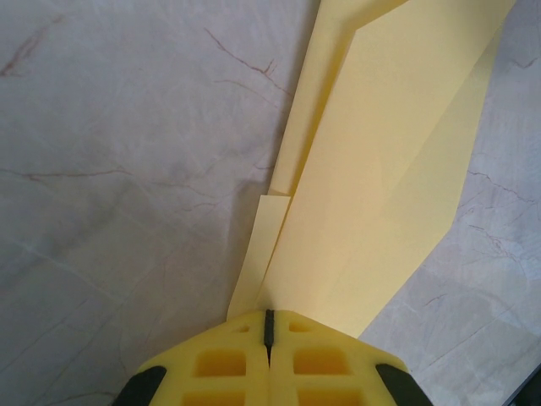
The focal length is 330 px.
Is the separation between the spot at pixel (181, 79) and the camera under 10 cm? Yes
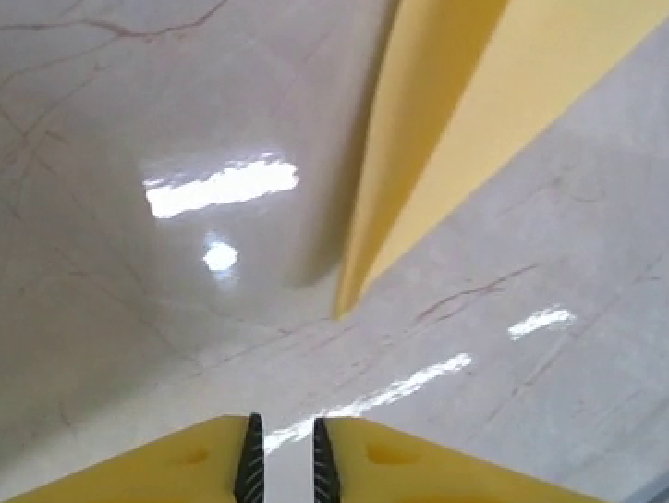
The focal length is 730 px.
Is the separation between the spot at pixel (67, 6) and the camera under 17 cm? Yes
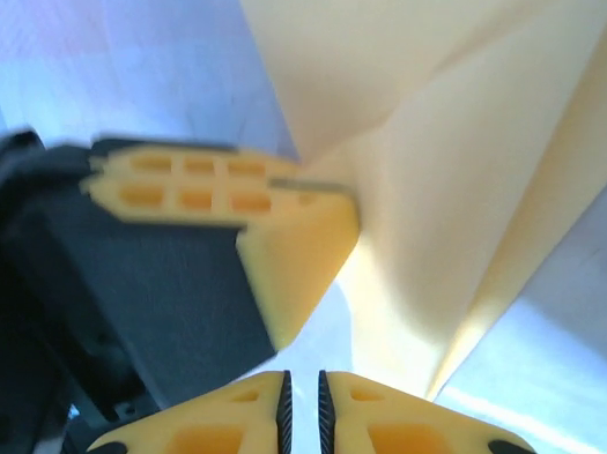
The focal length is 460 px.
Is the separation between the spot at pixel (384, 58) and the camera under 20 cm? Yes
